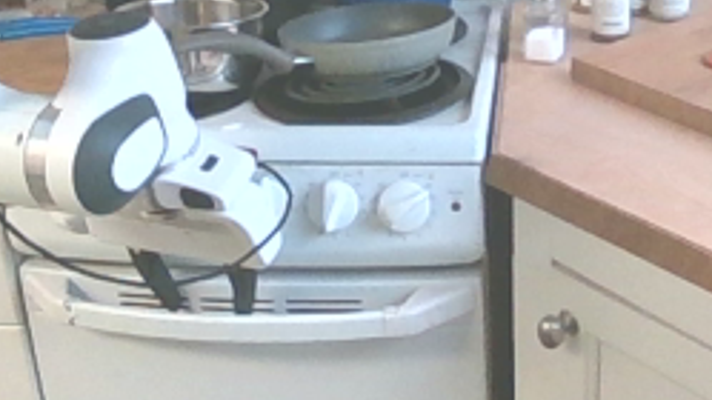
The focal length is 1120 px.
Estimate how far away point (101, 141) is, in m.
0.867
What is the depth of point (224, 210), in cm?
98.6
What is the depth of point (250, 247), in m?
1.008
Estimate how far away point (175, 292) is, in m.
1.147
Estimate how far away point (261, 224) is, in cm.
101.2
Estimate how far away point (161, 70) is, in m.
0.947
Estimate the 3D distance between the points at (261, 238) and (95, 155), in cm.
20.6
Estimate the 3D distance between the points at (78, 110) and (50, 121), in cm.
2.4
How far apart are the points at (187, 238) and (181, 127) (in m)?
0.122
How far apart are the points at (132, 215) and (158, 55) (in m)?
0.195
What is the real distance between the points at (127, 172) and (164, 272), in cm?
26.5
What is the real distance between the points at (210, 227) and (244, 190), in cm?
5.1
